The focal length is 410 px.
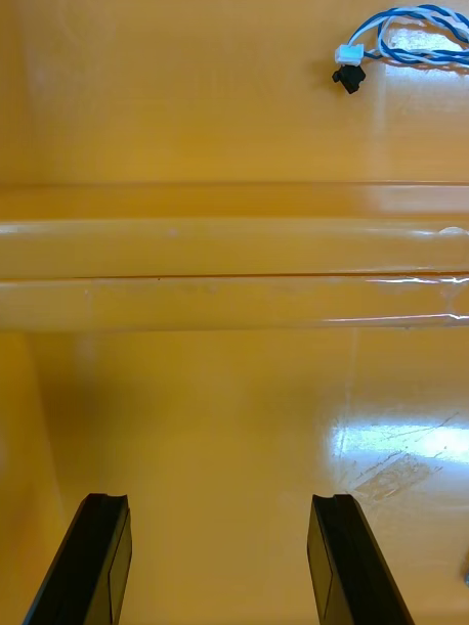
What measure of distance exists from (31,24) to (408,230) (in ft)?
0.467

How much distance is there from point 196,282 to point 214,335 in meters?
0.076

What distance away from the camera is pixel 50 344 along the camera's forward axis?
17.8 centimetres

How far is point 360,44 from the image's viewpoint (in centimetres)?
14.4

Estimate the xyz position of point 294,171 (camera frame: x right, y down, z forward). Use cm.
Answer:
(2.3, -5.5, 15.8)

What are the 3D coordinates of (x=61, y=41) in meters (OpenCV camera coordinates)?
(-0.060, -0.095, 0.138)

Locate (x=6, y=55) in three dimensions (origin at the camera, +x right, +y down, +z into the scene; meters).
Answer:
(-0.080, -0.091, 0.138)

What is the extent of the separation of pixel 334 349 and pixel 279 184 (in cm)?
7.9

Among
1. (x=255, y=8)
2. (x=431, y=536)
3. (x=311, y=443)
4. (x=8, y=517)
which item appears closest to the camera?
(x=255, y=8)

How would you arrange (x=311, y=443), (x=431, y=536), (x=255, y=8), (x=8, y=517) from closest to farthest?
(x=255, y=8)
(x=8, y=517)
(x=311, y=443)
(x=431, y=536)

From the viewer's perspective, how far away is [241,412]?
0.197m

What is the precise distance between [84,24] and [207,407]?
0.531ft

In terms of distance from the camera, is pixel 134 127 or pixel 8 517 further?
pixel 8 517

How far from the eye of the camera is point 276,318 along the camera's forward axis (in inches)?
4.48

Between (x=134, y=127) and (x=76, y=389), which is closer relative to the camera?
(x=134, y=127)

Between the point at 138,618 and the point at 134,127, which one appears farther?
the point at 138,618

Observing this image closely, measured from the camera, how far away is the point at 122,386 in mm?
188

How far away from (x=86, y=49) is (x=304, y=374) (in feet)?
0.520

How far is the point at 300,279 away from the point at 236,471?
13.6 cm

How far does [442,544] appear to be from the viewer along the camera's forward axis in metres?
0.240

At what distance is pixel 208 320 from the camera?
11.3 centimetres

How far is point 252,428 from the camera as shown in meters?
0.201

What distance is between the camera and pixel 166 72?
0.143 metres
